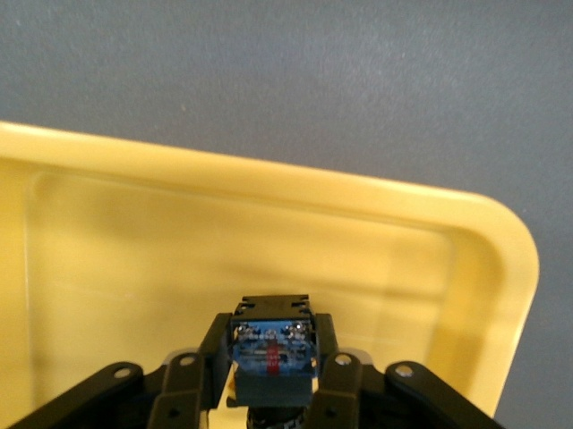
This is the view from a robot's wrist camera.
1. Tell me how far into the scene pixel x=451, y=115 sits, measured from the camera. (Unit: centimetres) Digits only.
15.7
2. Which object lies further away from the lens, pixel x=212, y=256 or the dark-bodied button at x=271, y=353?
pixel x=212, y=256
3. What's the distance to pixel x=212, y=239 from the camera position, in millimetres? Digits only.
174
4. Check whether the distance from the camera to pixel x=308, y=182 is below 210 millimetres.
yep
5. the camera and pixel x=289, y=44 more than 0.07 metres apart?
yep
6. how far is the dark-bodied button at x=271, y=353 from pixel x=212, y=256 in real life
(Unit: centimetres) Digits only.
6.1
